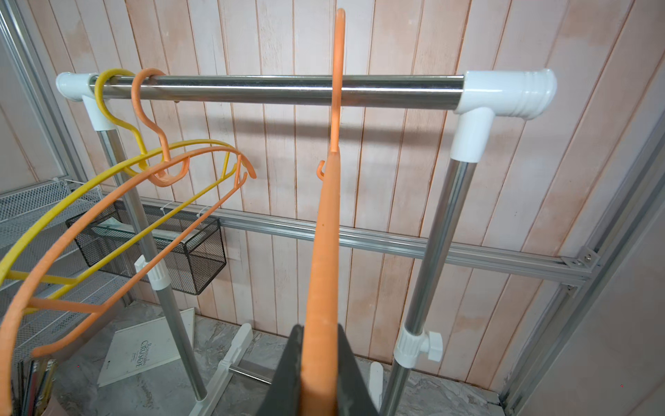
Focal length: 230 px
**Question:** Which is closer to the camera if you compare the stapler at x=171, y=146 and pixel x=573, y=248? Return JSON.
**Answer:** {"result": null}

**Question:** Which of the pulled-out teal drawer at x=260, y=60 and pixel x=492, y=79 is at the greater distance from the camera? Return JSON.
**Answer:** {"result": null}

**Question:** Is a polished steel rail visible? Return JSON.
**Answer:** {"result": true}

